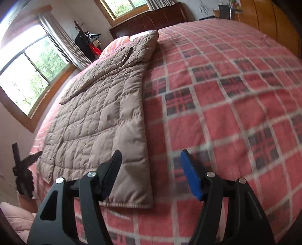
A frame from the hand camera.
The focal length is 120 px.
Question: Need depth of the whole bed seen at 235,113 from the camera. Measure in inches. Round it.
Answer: Roughly 4 inches.

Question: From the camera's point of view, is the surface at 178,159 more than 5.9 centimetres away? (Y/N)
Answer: Y.

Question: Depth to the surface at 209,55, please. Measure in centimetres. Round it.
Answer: Roughly 18 centimetres.

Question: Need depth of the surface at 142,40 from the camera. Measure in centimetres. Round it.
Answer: The camera is 28 centimetres from the surface at 142,40.

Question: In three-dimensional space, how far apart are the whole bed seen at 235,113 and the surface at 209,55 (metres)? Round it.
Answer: About 0.14 metres apart.

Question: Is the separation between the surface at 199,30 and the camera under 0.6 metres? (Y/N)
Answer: Y.

